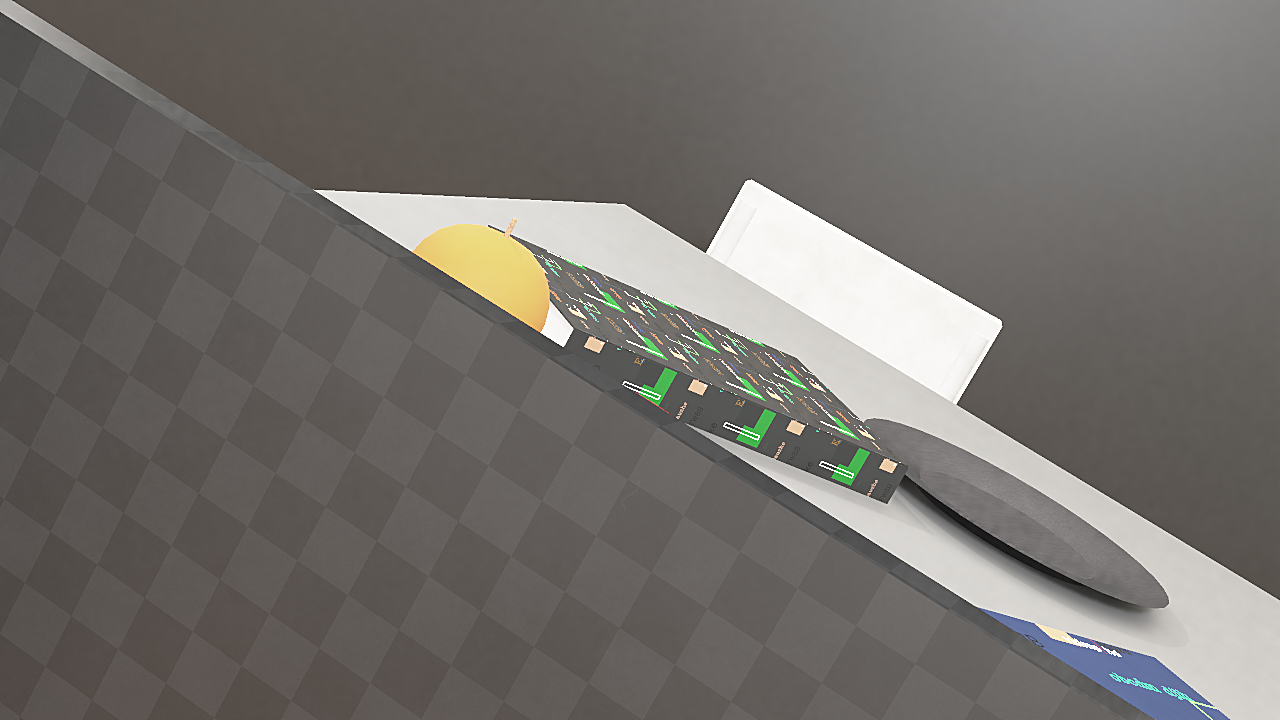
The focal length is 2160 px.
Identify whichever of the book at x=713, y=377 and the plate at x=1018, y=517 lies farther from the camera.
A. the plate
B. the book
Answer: A
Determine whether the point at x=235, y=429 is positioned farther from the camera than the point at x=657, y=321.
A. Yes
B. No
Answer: B
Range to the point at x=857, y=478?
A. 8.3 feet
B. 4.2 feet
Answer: B
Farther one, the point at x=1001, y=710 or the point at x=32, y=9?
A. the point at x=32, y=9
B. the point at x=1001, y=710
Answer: A
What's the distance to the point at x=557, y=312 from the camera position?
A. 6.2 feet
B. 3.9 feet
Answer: B
